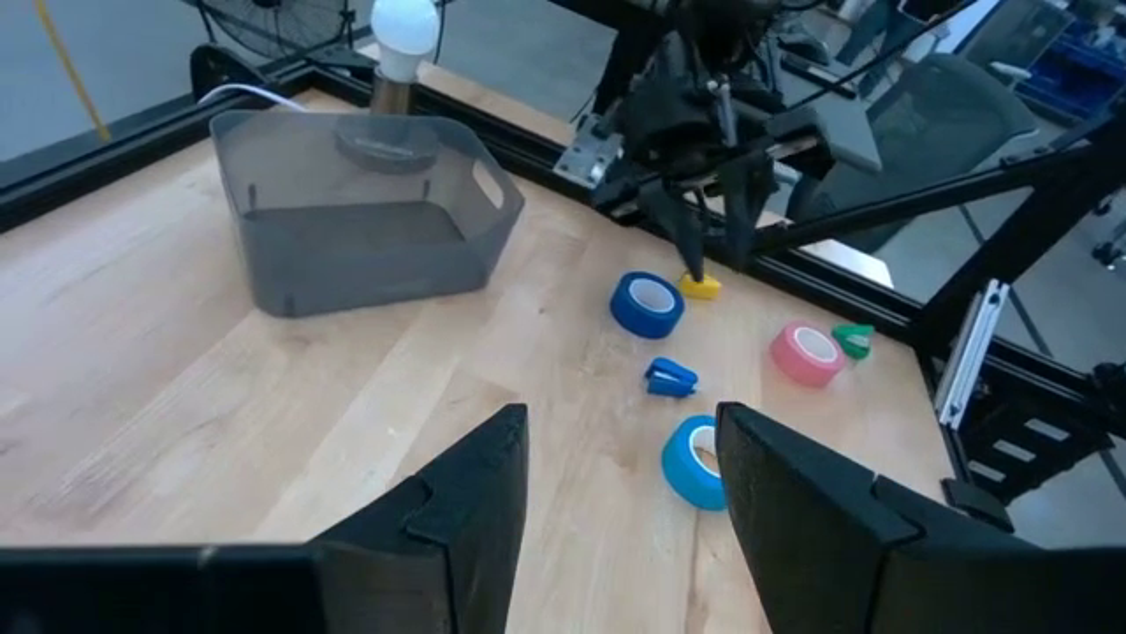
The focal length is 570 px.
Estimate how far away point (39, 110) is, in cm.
169.6
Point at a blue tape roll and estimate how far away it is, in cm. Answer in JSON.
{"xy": [694, 481], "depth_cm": 37.5}
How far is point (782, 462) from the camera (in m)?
0.079
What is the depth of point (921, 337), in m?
0.612
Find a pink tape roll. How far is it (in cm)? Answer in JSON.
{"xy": [806, 354], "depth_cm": 50.3}
